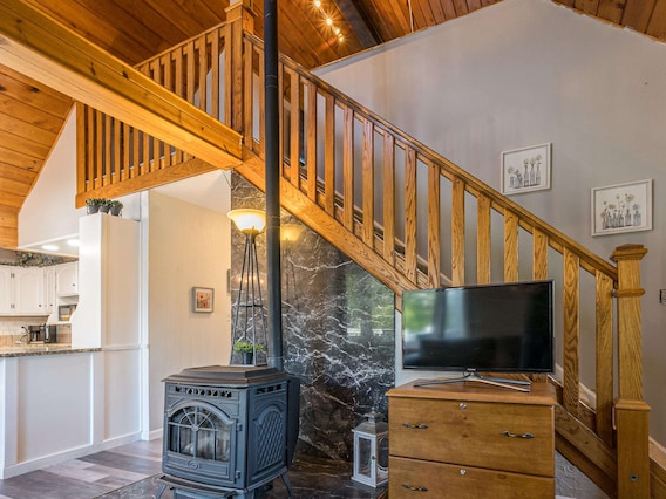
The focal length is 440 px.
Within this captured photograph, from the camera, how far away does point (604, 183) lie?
11.8ft

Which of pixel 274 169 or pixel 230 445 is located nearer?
pixel 230 445

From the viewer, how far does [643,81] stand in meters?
3.48

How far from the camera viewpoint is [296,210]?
3.50 metres

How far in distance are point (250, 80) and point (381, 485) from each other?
333cm

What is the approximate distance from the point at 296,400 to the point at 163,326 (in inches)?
91.4

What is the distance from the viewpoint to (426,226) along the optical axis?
4.26m

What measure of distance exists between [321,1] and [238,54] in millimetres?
1552

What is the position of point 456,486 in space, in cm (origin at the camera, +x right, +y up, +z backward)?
(61, -117, -217)

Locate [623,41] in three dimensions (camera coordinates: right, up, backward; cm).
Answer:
(237, 170, -356)

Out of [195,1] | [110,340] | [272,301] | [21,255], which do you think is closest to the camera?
[272,301]

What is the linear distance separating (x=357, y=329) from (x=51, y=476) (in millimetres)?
2656

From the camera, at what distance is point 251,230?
3466mm

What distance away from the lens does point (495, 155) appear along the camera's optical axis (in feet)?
13.2

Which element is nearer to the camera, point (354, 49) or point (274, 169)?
point (274, 169)

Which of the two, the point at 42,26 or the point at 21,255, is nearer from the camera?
the point at 42,26

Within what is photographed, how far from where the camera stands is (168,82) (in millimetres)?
4292

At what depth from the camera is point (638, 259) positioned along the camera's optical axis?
2.32 meters

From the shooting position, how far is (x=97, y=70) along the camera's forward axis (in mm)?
2589

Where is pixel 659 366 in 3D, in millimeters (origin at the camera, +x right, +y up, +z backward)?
(2500, -893, -3335)

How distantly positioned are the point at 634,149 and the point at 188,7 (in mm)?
4799

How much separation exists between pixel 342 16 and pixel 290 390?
427 cm

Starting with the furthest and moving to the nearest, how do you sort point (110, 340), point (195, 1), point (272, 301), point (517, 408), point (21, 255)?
point (21, 255) > point (195, 1) > point (110, 340) > point (272, 301) > point (517, 408)
